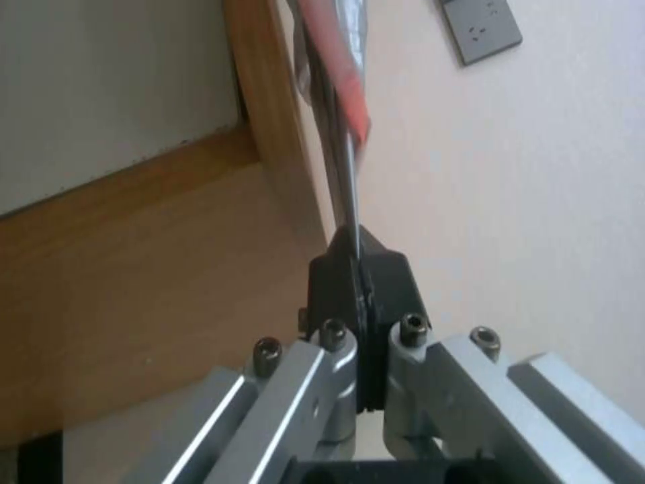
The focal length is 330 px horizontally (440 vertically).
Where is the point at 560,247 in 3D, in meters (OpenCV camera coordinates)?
(0.296, 0.007, 0.402)

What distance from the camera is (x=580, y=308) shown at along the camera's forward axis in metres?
0.382

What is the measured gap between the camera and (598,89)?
0.447 metres

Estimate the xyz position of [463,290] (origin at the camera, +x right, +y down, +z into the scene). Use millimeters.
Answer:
(175, 46, 403)

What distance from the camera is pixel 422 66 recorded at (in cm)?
47.9

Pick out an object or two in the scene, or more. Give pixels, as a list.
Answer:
- bag [339, 101]

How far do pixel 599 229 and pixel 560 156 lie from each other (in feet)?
0.274

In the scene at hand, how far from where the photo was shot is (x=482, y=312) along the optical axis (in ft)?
1.296

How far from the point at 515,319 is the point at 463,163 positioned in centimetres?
16.3

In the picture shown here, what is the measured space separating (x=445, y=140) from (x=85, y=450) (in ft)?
1.852

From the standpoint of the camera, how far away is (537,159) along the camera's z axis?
43.1 cm

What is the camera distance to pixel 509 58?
18.60 inches

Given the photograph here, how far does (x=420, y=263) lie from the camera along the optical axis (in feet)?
1.365

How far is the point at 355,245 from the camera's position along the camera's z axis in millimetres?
131

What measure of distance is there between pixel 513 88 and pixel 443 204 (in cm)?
17.1
